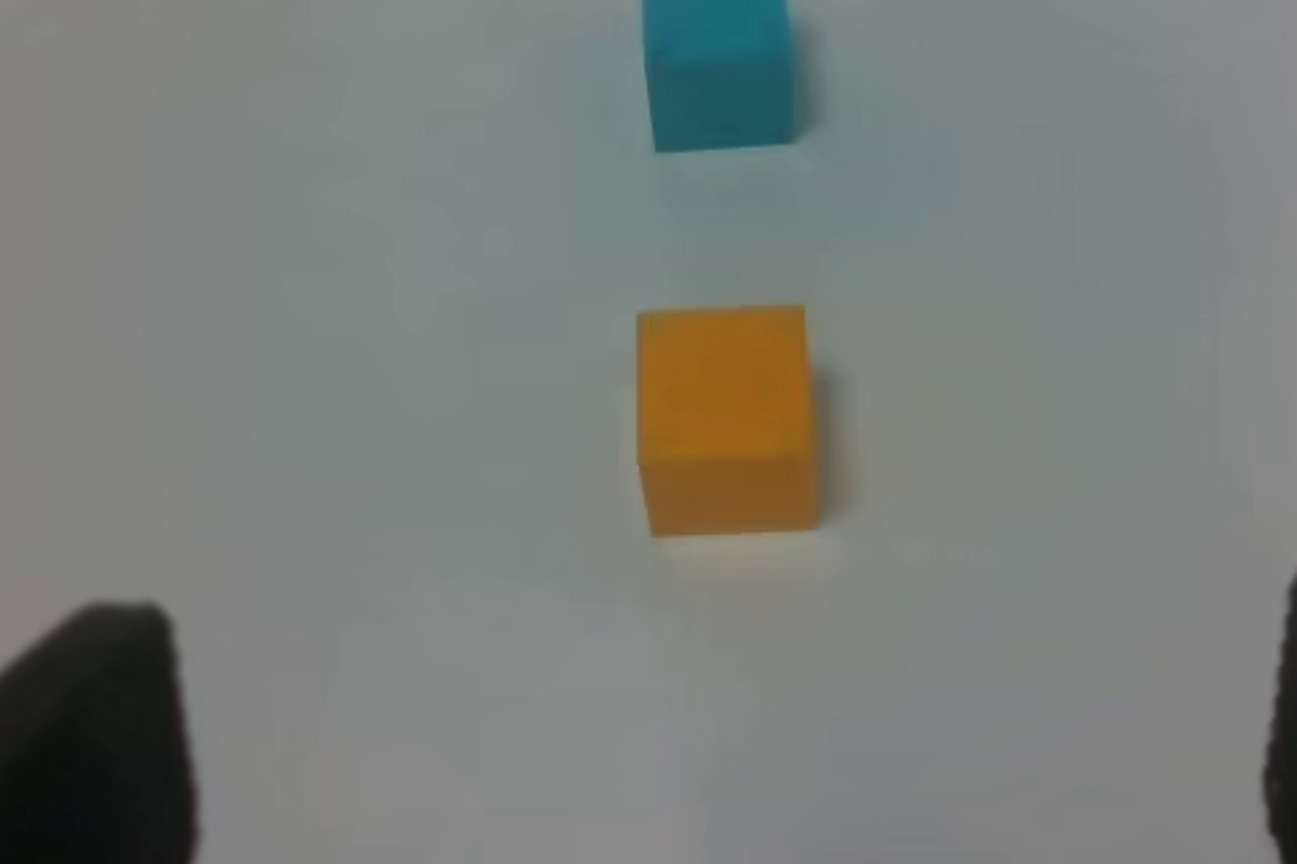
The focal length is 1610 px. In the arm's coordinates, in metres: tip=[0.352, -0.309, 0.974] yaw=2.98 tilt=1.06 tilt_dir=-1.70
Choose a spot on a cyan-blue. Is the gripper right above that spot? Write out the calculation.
Cyan-blue: pixel (718, 49)
Where the gripper would land: below the image
Error right in the image ≈ 0.005 m
Error up in the image ≈ 0.263 m
Image right, in the arm's axes = (cos(yaw), sin(yaw)) = (cos(2.98), sin(2.98)) = (-0.987, 0.161)
Image up, in the arm's axes = (-sin(yaw), cos(yaw)) = (-0.161, -0.987)
Move = error right · image right + error up · image up = 0.005 · (-0.987, 0.161) + 0.263 · (-0.161, -0.987) = (-0.047, -0.259) m
New position = tip + move = (0.352, -0.309) + (-0.047, -0.259) = (0.305, -0.568) m
Length of the move = √((-0.047)² + (-0.259)²) = 0.263 m
Lined up (within 0.02 m)? 0.263 ≥ 0.02, so no
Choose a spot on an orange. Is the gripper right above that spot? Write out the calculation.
Orange: pixel (728, 418)
Where the gripper would land: below the image
Error right in the image ≈ 0.002 m
Error up in the image ≈ 0.147 m
Image right, in the arm's axes = (cos(yaw), sin(yaw)) = (cos(2.98), sin(2.98)) = (-0.987, 0.161)
Image up, in the arm's axes = (-sin(yaw), cos(yaw)) = (-0.161, -0.987)
Move = error right · image right + error up · image up = 0.002 · (-0.987, 0.161) + 0.147 · (-0.161, -0.987) = (-0.026, -0.145) m
New position = tip + move = (0.352, -0.309) + (-0.026, -0.145) = (0.326, -0.454) m
Length of the move = √((-0.026)² + (-0.145)²) = 0.147 m
Lined up (within 0.02 m)? 0.147 ≥ 0.02, so no
